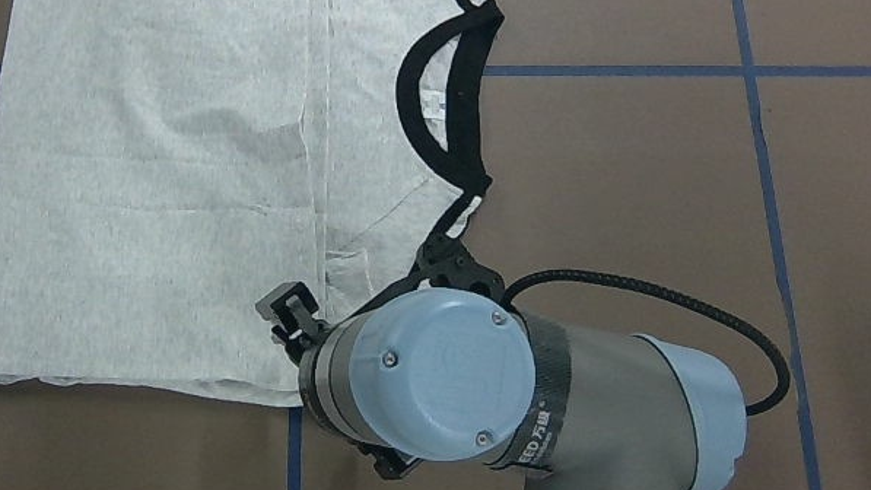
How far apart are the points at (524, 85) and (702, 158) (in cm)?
16.3
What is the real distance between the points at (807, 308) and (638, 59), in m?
0.253
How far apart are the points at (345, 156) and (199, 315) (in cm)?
18.5
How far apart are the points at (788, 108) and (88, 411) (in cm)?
64.5
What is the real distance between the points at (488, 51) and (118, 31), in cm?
32.7
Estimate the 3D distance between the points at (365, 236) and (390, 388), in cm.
39.5
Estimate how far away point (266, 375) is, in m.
0.789
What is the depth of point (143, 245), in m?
0.834
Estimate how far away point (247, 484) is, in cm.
77.6
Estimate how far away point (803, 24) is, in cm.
92.6
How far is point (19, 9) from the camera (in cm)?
91.6
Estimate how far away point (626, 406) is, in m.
0.483
